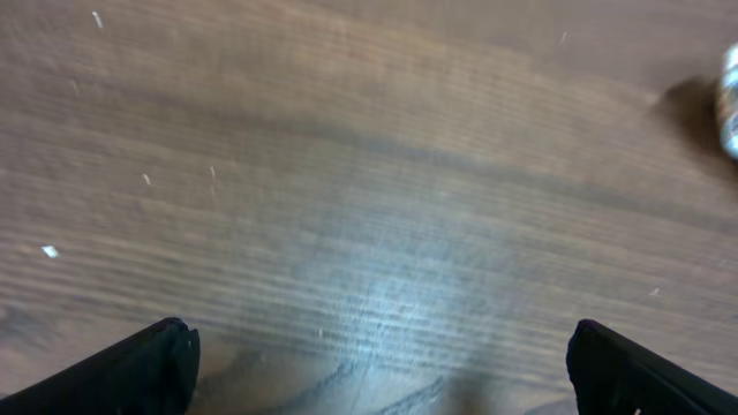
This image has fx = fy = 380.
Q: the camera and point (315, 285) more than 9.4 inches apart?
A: Nope.
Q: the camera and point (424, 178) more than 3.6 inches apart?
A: Yep.
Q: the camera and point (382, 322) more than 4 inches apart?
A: Yep.
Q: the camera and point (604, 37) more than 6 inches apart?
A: Yep.
